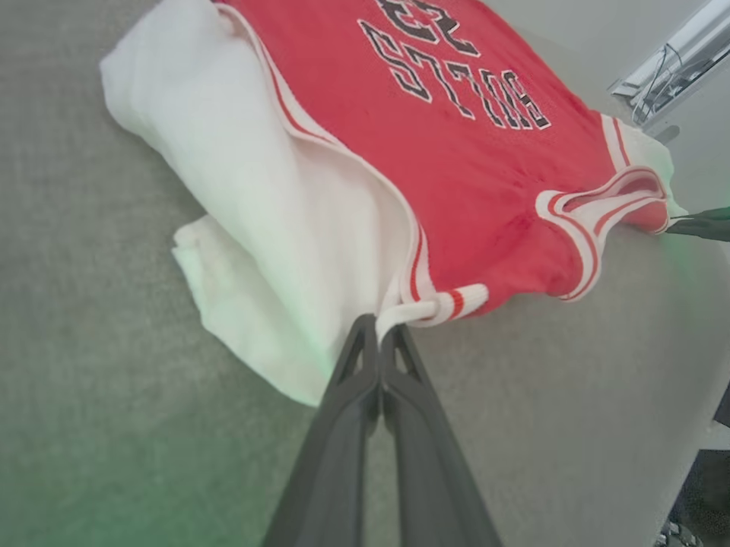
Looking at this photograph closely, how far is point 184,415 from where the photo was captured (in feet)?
0.384

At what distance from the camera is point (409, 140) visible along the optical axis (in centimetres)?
21.2

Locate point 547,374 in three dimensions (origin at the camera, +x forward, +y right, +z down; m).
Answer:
(0.197, 0.098, 0.055)

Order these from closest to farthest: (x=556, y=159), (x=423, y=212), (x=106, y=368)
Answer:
(x=106, y=368) < (x=423, y=212) < (x=556, y=159)

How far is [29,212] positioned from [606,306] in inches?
12.12

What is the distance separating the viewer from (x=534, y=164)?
261 mm

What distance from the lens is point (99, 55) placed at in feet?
0.539

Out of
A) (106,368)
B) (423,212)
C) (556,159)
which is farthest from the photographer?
(556,159)

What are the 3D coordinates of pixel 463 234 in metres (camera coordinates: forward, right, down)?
(0.193, 0.051, -0.020)

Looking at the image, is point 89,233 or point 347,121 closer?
point 89,233

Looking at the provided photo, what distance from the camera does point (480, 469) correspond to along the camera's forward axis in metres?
0.156

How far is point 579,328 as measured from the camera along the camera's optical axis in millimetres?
227

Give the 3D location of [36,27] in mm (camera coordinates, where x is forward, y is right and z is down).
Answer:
(160, -145, -108)

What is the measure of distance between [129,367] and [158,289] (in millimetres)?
26

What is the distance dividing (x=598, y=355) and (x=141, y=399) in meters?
0.238

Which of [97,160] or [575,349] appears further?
[575,349]

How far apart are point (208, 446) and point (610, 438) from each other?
206 millimetres

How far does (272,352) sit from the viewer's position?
0.398 feet

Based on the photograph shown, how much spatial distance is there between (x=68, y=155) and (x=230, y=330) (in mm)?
91

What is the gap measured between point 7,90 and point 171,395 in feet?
0.447

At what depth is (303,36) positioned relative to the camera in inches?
8.39

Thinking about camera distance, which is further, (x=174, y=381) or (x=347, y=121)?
(x=347, y=121)

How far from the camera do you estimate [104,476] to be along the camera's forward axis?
104 millimetres
